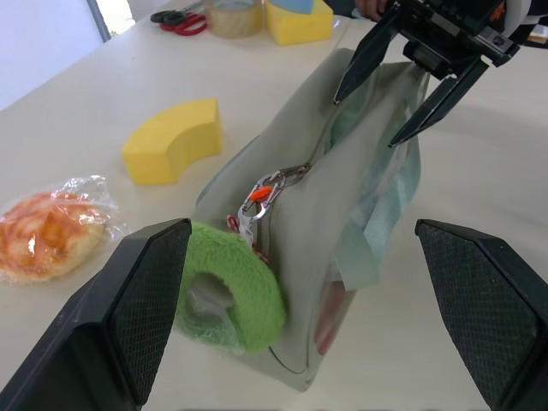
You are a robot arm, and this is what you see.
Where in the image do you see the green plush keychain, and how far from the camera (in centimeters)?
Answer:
column 231, row 291, 14 cm
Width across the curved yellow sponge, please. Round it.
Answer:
Just about 7 cm.
